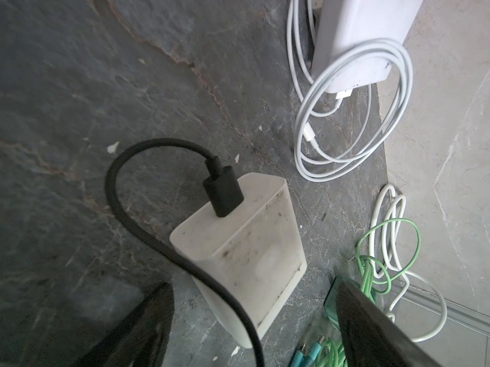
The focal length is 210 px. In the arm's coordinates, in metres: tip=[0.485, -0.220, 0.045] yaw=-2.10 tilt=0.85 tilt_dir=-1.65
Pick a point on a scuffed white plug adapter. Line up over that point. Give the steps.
Scuffed white plug adapter: at (241, 247)
Spot straight below the gripper: (253, 298)
Offset right in the image ≈ -0.008 m
Offset up in the image ≈ 0.025 m
Image right, in the arm's axes = (cos(yaw), sin(yaw)) = (cos(-2.10), sin(-2.10)) = (-0.505, -0.863)
Image up, in the arm's axes = (-sin(yaw), cos(yaw)) = (0.863, -0.505)
Move = offset right × image right + offset up × image up = -0.008 × (-0.505, -0.863) + 0.025 × (0.863, -0.505) = (0.026, -0.006) m
Goal = tip + move = (0.485, -0.220) + (0.026, -0.006) = (0.511, -0.226) m
Length of the move = √(0.026² + (-0.006)²) = 0.027 m
Lined up already (within 0.02 m)? 0.027 ≥ 0.02, so no
